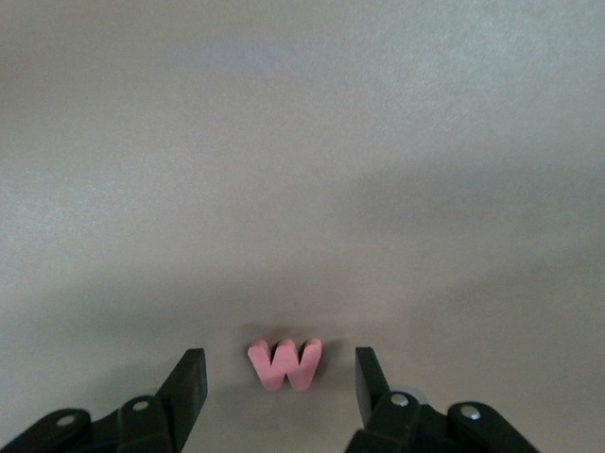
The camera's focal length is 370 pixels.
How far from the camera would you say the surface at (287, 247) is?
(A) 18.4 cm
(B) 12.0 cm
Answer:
A
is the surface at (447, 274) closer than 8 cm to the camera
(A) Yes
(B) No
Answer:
B
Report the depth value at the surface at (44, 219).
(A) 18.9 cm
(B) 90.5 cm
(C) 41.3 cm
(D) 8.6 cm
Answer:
A
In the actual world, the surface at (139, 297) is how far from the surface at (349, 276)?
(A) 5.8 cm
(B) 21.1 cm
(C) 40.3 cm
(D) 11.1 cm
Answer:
D
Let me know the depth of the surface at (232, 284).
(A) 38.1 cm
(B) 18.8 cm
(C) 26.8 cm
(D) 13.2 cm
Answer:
B
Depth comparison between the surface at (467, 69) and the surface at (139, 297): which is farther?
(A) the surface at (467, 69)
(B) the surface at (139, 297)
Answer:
B
